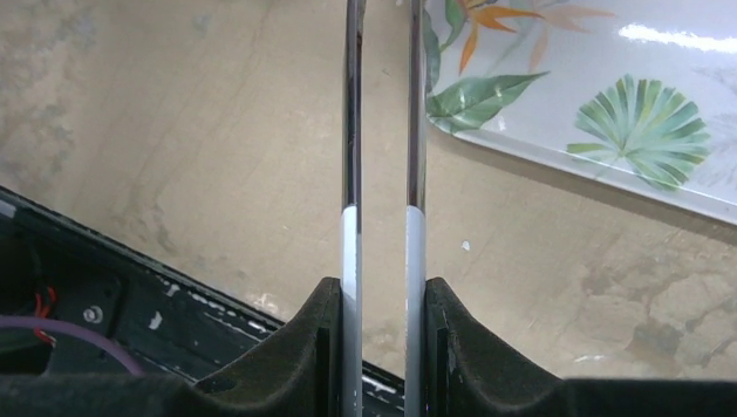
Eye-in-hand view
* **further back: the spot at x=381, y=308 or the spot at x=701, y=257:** spot at x=381, y=308
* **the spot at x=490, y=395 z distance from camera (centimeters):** 6.3
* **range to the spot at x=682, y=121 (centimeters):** 27.5
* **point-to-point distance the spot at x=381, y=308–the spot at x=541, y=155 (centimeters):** 14.1
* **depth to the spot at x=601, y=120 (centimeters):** 29.0
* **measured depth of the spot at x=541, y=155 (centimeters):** 30.0
